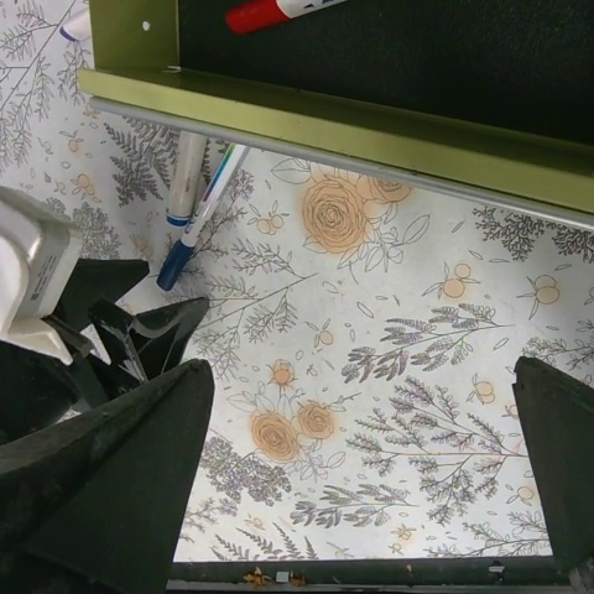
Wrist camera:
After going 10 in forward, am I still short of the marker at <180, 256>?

no

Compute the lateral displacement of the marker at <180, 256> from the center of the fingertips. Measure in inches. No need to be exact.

5 to the left

